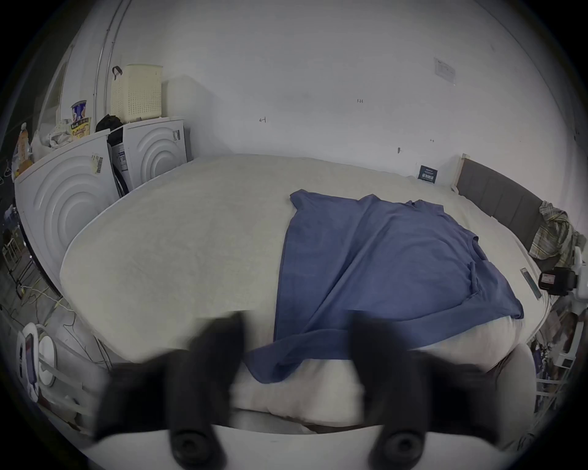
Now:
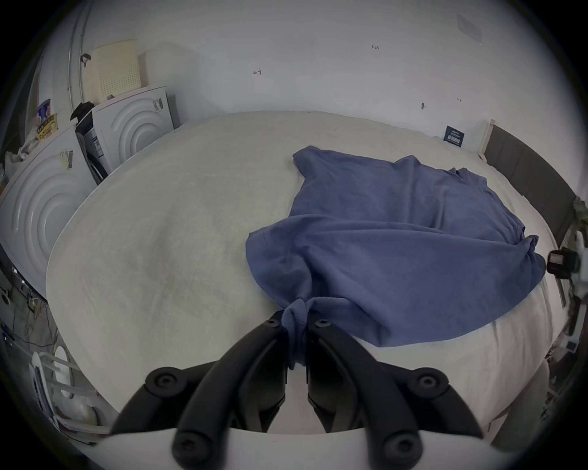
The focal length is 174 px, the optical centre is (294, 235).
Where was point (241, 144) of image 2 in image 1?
[252, 183]
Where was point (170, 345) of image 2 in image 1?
[216, 287]
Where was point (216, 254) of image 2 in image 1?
[245, 244]
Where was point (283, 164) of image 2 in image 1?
[282, 200]
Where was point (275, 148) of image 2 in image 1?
[277, 189]
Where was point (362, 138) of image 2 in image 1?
[340, 182]
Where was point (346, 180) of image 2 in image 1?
[322, 211]
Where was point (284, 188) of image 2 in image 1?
[284, 214]
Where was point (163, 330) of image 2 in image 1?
[211, 280]
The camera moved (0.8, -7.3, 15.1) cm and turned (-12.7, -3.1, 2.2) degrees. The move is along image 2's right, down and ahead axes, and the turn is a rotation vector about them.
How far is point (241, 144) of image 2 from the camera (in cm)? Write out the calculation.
Same point in image 1: (252, 183)
Lens distortion: too large to triangulate
Depth ≈ 38.1 cm
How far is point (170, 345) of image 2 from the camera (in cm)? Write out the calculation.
Same point in image 1: (216, 287)
Lens distortion: too large to triangulate
Depth ≈ 11.1 cm
